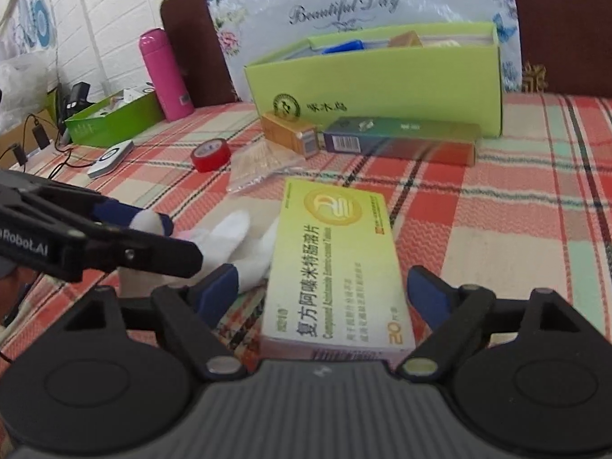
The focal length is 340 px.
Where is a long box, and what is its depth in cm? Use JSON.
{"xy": [336, 294], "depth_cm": 12.1}
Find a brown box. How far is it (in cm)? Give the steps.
Location: (296, 134)
Endpoints: (284, 146), (297, 118)
Apparent size = √((297 - 284)² + (146 - 118)²) = 31 px
Real size ≈ 3.1 cm
Depth = focal length · real size / apparent size = 340 · 3.1 / 31 = 34.0 cm
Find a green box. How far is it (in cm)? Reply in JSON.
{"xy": [444, 83], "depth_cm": 27.1}
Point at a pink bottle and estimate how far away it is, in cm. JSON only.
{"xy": [156, 51], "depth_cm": 55.1}
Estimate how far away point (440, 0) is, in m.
0.36
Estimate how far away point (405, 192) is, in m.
0.25
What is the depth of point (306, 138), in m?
0.31
